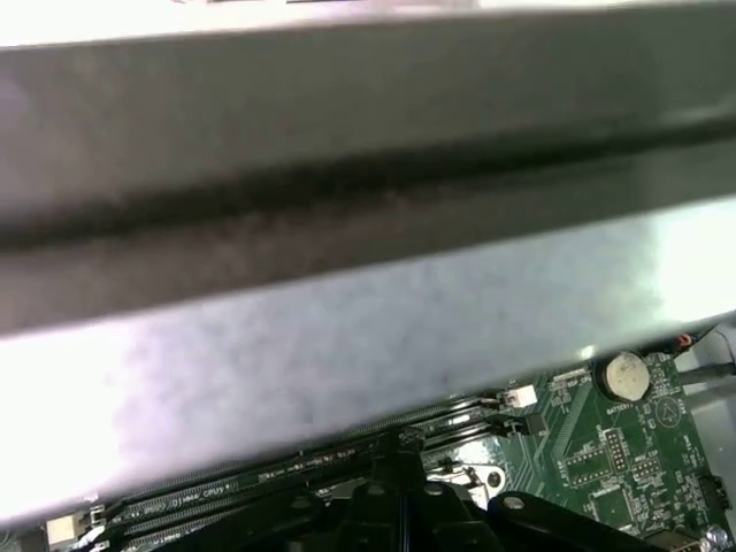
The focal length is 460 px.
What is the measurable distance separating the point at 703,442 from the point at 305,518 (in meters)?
0.206

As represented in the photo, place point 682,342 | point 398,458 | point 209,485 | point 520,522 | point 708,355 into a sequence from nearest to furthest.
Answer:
point 520,522 → point 398,458 → point 209,485 → point 682,342 → point 708,355

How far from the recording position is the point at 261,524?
91mm

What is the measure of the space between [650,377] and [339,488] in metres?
0.140

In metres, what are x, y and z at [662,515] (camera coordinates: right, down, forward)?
(0.120, 0.095, 0.183)

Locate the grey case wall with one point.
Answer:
[346,230]

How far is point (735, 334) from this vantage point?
0.740 feet

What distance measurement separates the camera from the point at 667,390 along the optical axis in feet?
0.640

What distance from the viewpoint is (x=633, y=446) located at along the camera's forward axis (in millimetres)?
186

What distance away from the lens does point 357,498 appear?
3.95 inches

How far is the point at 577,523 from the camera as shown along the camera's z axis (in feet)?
0.303

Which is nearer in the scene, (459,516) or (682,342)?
(459,516)

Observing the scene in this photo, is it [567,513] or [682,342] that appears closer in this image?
[567,513]

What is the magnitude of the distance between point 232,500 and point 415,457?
0.067m

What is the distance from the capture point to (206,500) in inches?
5.94

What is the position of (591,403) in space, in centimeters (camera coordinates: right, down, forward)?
(9.3, 5.0, 18.6)

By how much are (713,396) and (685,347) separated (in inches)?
2.34

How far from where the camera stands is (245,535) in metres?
0.088
